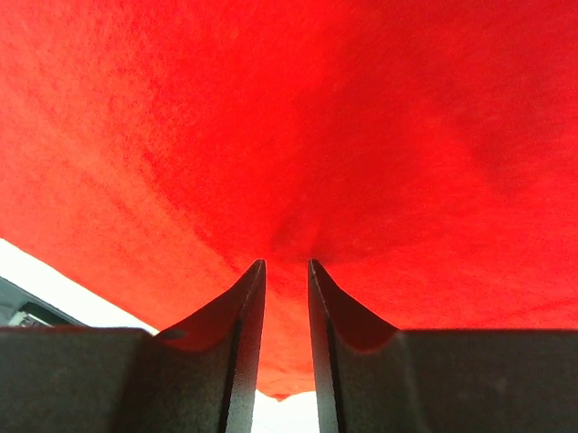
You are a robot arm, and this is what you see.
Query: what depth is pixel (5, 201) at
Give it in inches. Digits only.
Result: 7.4
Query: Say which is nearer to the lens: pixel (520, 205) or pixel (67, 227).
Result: pixel (520, 205)
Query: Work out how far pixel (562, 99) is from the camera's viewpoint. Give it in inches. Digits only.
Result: 3.4
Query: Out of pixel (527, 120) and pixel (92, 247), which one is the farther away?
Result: pixel (92, 247)
